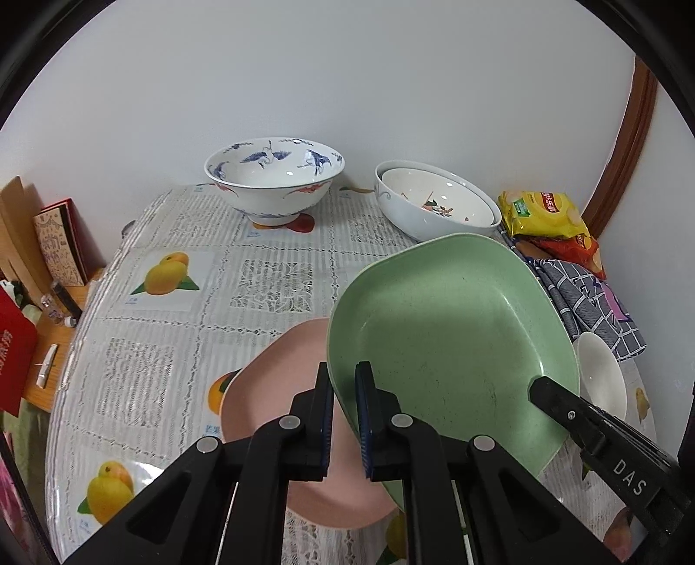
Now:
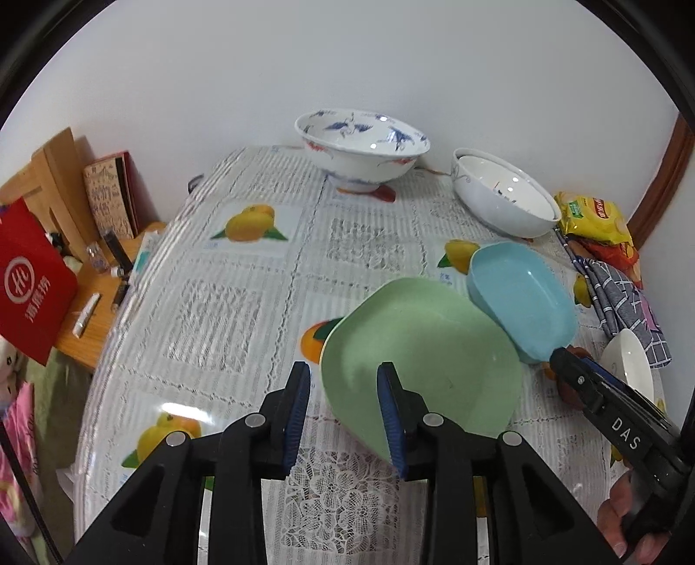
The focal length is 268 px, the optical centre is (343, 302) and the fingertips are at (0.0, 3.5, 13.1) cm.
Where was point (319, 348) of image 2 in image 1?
[220, 401]
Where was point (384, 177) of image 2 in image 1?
[296, 208]
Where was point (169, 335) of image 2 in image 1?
[100, 393]
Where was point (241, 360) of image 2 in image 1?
[157, 416]
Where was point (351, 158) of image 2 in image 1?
[256, 194]
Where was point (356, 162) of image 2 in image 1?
[260, 198]
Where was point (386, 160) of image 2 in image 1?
[290, 191]
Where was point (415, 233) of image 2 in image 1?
[331, 264]
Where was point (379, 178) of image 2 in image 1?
[291, 210]
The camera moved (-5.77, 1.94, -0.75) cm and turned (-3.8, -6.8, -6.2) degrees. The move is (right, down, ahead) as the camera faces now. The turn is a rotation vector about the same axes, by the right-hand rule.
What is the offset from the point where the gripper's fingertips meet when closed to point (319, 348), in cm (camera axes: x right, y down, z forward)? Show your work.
Match in image 1: (220, 401)
Lens distortion: too large to triangulate
Depth by eye ≈ 20.4 cm
Right of the camera = (x - centre x) × depth / focal length = (319 - 343) × 20.4 / 268 = -1.8 cm
Down from the camera = (y - centre y) × depth / focal length = (348 - 302) × 20.4 / 268 = 3.5 cm
Offset = (right, down, depth) - fingertips = (-1.8, 3.5, 20.4) - (0.0, 3.5, 13.1) = (-1.8, 0.0, 7.3) cm
Between the fingers? no
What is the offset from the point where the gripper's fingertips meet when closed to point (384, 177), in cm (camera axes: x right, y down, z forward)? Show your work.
Match in image 1: (296, 208)
Lens distortion: too large to triangulate
Depth by eye ≈ 29.1 cm
Right of the camera ≈ 4.8 cm
Down from the camera ≈ -14.7 cm
Offset = (right, down, depth) - fingertips = (4.8, -14.7, 29.1) - (0.0, 3.5, 13.1) = (4.8, -18.2, 16.0) cm
Between the fingers? no
